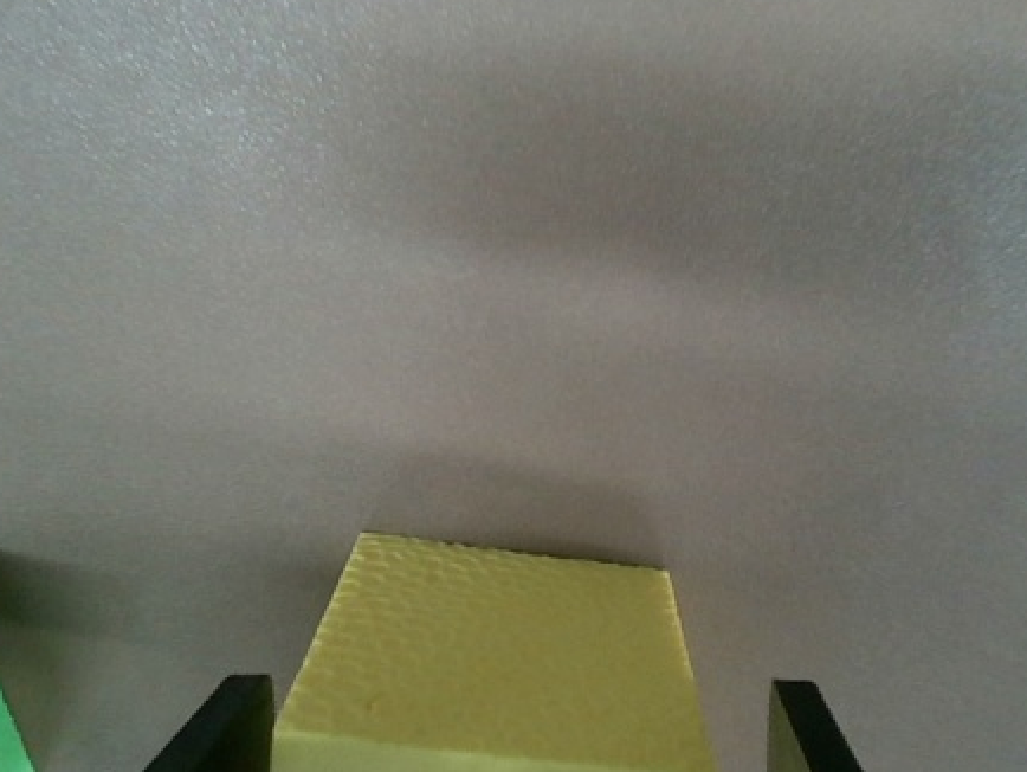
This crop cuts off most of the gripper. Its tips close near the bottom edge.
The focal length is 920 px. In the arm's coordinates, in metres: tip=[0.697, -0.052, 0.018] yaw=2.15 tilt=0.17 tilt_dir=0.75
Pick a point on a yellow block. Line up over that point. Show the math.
Yellow block: at (488, 747)
Going straight down, the gripper lands at: (520, 738)
Offset right in the picture ~ -0.002 m
Offset up in the picture ~ 0.024 m
Picture right, in the arm's axes = (cos(yaw), sin(yaw)) = (cos(2.15), sin(2.15)) = (-0.547, 0.837)
Picture up, in the arm's axes = (-sin(yaw), cos(yaw)) = (-0.837, -0.547)
Move = offset right * picture right + offset up * picture up = -0.002 * (-0.547, 0.837) + 0.024 * (-0.837, -0.547) = (-0.019, -0.015) m
Target = tip + move = (0.697, -0.052) + (-0.019, -0.015) = (0.678, -0.067) m
Length of the move = sqrt((-0.019)**2 + (-0.015)**2) = 0.024 m
Lined up before moving (within 0.02 m)? 0.024 >= 0.02, so no
